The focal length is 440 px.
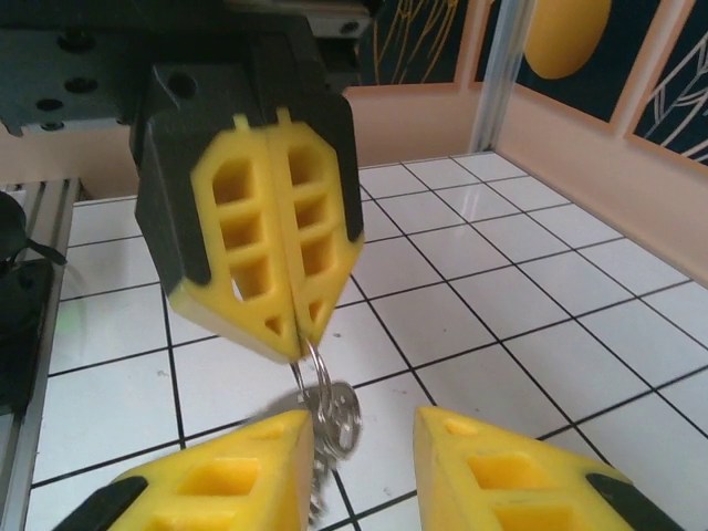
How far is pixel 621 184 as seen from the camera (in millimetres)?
649

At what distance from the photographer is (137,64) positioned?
100 millimetres

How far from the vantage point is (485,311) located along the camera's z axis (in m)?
0.47

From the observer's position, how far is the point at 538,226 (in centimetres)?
61.7

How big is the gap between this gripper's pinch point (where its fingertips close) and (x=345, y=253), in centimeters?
4.9

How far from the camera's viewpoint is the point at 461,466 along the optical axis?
6.6 centimetres

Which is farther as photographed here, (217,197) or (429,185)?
(429,185)

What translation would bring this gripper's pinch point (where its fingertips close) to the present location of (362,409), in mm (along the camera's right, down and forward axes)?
(5, 82, 269)

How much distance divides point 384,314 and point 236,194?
0.36 m

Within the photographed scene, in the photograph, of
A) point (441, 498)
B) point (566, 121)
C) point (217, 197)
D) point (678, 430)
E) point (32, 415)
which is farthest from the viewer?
point (566, 121)

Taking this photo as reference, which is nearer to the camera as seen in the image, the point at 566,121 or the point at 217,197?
the point at 217,197

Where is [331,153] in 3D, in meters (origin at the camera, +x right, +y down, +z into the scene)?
(-0.006, -0.031, 0.116)

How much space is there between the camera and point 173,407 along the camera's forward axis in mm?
352

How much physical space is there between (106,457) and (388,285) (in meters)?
0.31

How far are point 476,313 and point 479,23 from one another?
55.3 cm

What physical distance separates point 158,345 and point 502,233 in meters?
0.45

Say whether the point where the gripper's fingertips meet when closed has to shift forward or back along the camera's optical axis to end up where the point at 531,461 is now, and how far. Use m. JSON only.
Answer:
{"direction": "back", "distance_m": 0.025}

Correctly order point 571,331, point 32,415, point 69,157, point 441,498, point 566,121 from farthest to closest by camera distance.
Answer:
point 566,121
point 69,157
point 571,331
point 32,415
point 441,498

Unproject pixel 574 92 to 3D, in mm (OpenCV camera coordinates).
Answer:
(353, -284, 691)

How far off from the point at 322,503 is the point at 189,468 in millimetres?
267

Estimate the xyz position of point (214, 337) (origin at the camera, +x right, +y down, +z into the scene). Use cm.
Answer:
(-13.2, 6.4, 41.3)

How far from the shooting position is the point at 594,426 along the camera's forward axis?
0.36 metres

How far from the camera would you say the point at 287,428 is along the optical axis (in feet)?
0.26

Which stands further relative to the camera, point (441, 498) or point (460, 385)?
point (460, 385)

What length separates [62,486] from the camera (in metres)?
0.30

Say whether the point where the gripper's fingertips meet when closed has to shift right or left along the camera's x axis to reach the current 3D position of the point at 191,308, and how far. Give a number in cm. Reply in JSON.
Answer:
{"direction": "left", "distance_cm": 4.2}

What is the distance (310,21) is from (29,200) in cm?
62.9
